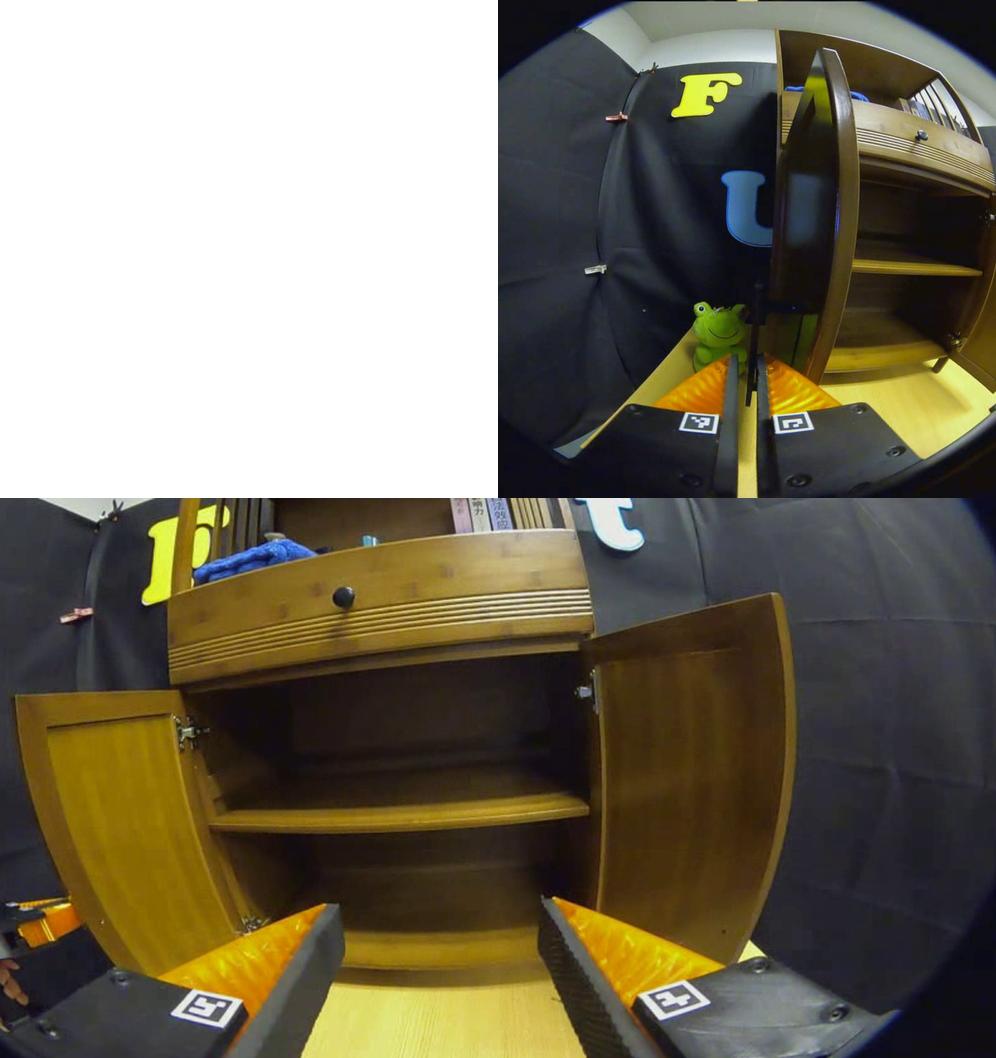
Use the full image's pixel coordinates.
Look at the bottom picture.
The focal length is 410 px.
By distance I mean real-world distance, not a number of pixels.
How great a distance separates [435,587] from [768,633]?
360mm

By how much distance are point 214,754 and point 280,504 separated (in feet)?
2.425

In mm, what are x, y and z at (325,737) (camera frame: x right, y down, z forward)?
(-381, -96, 830)

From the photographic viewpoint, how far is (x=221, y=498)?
1.409 ft

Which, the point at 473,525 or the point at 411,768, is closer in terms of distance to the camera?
the point at 473,525

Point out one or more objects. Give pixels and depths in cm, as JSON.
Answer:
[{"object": "wooden shoe cabinet", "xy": [379, 605], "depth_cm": 40.7}, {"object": "blue cloth", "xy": [245, 562], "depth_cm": 40.2}]

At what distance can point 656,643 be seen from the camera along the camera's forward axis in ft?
1.015

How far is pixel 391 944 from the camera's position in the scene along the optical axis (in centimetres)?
63.1

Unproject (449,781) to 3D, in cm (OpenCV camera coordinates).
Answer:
(-8.6, 0.8, 70.6)

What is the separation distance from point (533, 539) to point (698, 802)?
0.378 m

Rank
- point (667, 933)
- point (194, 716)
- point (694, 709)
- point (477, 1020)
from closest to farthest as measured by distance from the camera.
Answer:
point (694, 709) → point (667, 933) → point (194, 716) → point (477, 1020)

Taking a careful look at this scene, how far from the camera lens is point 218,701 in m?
0.510

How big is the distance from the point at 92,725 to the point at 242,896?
1.363ft

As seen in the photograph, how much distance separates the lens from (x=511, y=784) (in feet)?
2.168

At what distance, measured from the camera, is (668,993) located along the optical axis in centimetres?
7.8

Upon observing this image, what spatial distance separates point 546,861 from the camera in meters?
0.947

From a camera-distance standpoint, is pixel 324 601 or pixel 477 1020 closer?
pixel 324 601

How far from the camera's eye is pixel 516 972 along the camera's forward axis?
0.672m
